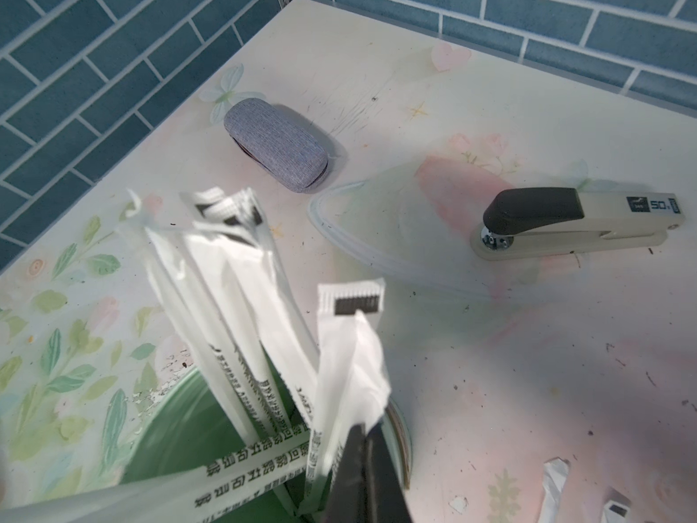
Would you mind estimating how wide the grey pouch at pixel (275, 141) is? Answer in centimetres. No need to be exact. 6 centimetres.
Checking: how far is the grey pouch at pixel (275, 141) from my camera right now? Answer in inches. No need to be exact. 13 inches.
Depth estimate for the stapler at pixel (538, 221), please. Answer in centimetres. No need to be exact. 23 centimetres.
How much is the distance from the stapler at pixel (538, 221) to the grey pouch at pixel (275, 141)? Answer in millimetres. 275 millimetres.
